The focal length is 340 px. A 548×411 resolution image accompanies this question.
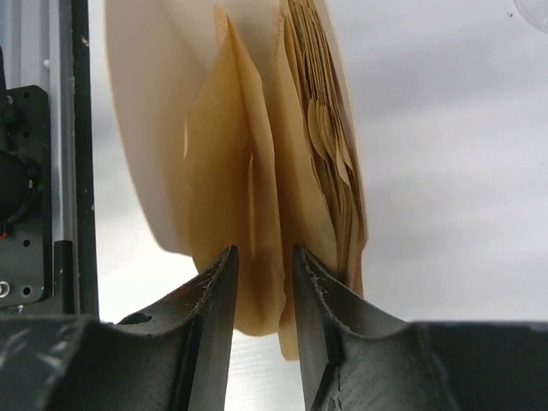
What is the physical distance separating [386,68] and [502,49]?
0.100 metres

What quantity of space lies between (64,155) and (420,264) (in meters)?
0.324

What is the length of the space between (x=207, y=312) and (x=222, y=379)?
0.085ft

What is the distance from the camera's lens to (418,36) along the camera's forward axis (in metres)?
0.296

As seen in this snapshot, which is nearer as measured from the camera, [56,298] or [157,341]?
[157,341]

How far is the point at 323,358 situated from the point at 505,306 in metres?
0.248

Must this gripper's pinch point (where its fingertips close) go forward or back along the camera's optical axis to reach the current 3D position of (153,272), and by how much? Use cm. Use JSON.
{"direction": "forward", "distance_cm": 12.8}

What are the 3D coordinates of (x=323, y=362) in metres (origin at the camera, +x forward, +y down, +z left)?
(0.066, 0.031, -0.010)

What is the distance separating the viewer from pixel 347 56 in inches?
11.73

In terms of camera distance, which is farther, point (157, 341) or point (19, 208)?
point (19, 208)

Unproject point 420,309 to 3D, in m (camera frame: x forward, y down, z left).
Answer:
(0.252, 0.077, -0.111)

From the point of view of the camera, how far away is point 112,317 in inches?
10.78

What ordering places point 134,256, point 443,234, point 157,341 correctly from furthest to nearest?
point 134,256 → point 443,234 → point 157,341

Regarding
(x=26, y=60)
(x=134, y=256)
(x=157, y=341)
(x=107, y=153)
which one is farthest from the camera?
(x=26, y=60)

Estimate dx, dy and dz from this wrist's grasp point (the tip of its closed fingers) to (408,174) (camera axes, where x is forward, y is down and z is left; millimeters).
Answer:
(124, -48, -113)

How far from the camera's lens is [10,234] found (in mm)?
286

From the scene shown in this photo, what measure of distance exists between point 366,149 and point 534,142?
0.135 metres

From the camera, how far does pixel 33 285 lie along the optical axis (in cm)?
27.5

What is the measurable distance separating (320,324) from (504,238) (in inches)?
9.87

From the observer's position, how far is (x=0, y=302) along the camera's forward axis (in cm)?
27.4

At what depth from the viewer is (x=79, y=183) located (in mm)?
303

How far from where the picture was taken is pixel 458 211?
264 millimetres

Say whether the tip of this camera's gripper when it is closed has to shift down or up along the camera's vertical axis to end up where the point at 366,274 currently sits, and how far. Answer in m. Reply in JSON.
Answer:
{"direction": "down", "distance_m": 0.031}

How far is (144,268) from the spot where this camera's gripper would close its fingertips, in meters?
0.169

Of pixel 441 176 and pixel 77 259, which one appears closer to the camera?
pixel 441 176

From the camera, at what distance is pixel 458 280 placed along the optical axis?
0.833 ft

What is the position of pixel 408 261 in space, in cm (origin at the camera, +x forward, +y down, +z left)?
(26.0, 4.1, -10.4)
